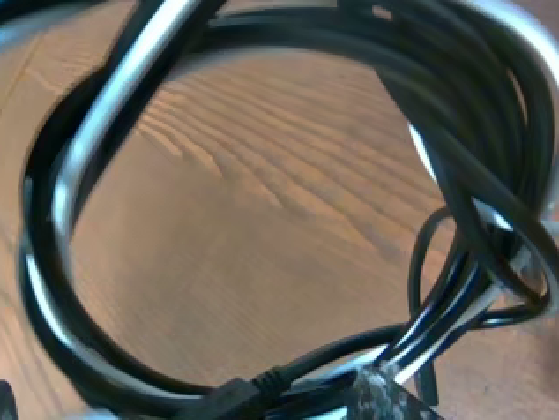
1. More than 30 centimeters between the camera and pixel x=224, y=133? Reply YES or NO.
YES
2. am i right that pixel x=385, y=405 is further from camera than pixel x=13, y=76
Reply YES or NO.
NO
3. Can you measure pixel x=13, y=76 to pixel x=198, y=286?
Somewhere around 56 centimeters.
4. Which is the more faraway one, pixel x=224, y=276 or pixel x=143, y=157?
Pixel x=143, y=157 is the more distant one.
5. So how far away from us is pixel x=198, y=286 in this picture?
About 45 centimeters from the camera.
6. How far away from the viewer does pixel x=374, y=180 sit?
Looks like 40 centimeters.
